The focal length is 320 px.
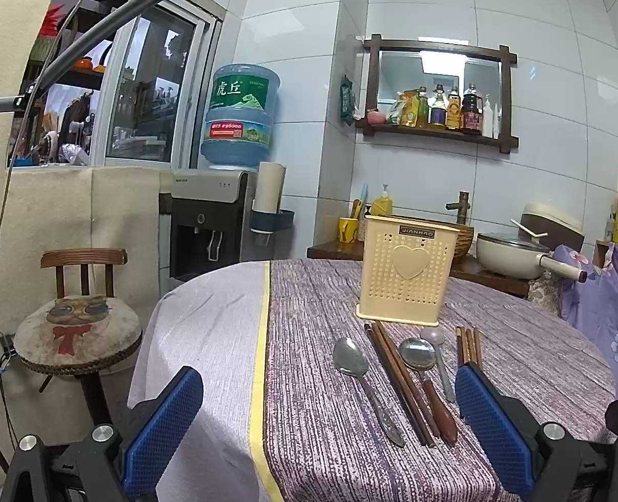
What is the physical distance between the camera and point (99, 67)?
2.527ft

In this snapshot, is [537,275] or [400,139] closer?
[537,275]

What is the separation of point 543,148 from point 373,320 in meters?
1.327

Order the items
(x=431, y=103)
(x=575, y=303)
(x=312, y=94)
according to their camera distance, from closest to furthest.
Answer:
1. (x=575, y=303)
2. (x=312, y=94)
3. (x=431, y=103)

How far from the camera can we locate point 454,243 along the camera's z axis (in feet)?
1.394

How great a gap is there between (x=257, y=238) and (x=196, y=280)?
0.494 m

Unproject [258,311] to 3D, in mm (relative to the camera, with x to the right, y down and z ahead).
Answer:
(-74, 88, 450)

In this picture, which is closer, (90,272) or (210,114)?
(90,272)

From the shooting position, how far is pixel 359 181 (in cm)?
149.0

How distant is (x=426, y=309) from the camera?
1.475 feet

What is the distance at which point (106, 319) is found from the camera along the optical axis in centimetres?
57.0

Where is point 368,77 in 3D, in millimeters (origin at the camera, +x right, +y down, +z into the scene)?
(282, -875, 1384)

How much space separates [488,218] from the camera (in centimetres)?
126.7

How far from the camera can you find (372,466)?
0.174 m

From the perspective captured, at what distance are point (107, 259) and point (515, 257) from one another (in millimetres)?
1190

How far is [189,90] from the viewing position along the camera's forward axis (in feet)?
3.637

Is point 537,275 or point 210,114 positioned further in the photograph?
point 210,114

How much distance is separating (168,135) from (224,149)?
29.4cm

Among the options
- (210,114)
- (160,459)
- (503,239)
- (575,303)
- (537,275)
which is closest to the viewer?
(160,459)

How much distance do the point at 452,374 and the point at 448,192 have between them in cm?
120.2

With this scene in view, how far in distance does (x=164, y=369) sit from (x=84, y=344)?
33.4 cm

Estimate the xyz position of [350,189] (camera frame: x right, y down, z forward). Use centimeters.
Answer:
(19.7, -29.9, 150.1)

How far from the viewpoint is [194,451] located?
22.8 cm
